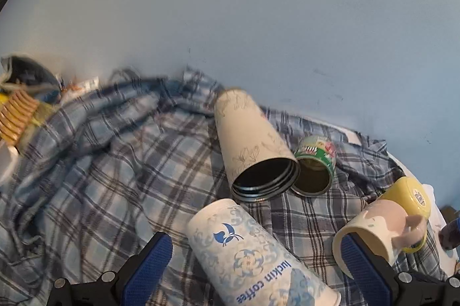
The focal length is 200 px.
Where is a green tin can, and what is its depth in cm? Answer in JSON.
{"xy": [315, 153], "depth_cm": 25.5}
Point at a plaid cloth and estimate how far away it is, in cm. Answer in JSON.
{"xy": [125, 164], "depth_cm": 21.6}
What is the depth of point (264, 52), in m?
0.328
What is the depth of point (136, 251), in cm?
17.7
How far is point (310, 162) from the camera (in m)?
0.265
